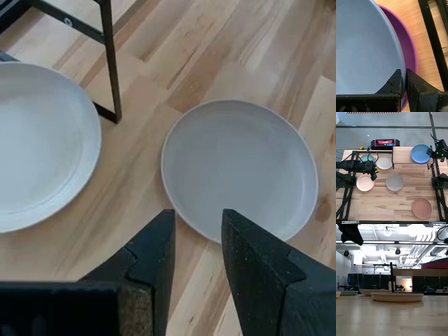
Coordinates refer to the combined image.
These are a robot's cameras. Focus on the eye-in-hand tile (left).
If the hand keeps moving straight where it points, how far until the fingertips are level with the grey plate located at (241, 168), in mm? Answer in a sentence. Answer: In the pointing direction, the distance still to close between the jaws and the grey plate located at (241, 168) is 254 mm.
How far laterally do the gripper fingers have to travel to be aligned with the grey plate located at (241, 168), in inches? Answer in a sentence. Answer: The arm's lateral step to align the jaws with the grey plate located at (241, 168) is 3 in right.
